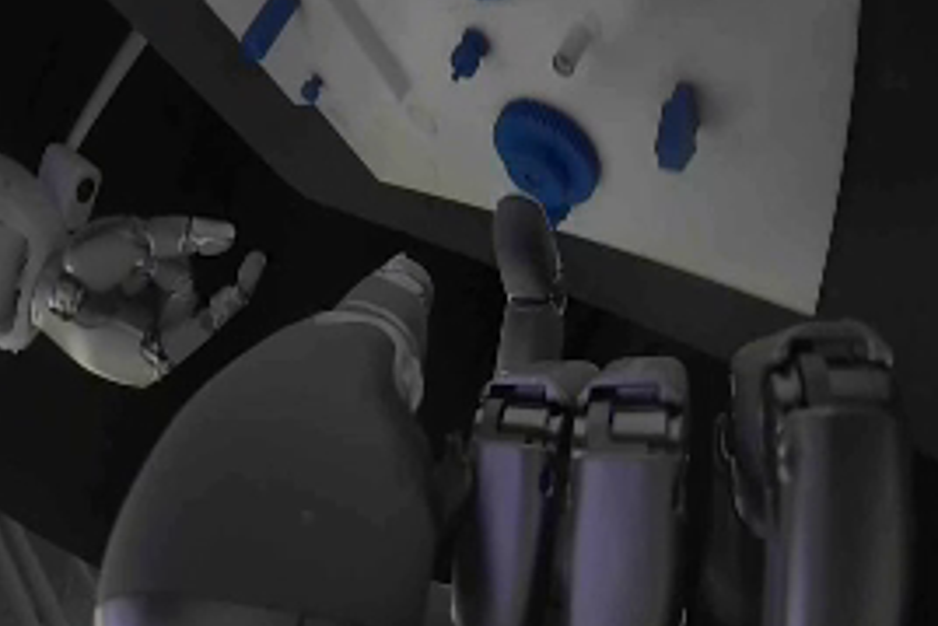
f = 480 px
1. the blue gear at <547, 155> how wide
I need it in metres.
Roughly 0.060 m.
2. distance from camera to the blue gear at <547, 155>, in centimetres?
Roughly 23.7 cm.
